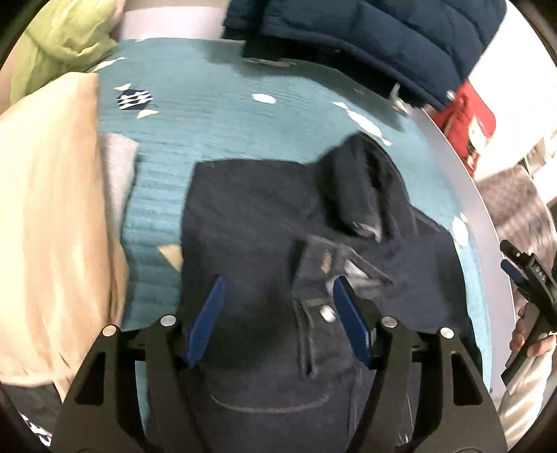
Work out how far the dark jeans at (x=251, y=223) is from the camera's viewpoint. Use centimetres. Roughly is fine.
21 centimetres
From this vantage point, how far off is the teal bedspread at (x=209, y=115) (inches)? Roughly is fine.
11 inches
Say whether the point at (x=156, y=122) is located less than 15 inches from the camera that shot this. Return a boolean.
true
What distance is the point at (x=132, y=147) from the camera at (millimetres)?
190 millimetres
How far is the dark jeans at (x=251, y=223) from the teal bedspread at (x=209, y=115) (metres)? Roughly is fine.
0.20 metres
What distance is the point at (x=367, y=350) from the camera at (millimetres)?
65 millimetres
